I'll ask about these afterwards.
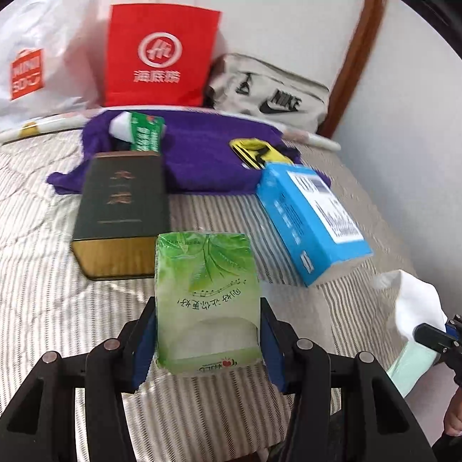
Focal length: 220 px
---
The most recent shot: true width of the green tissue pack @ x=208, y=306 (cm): 5.4
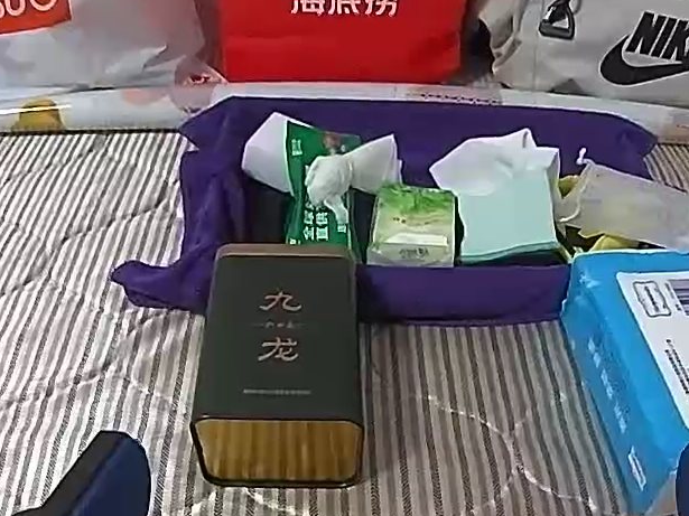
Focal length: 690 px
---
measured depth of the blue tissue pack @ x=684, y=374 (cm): 34.0
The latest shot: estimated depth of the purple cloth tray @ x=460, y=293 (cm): 41.6
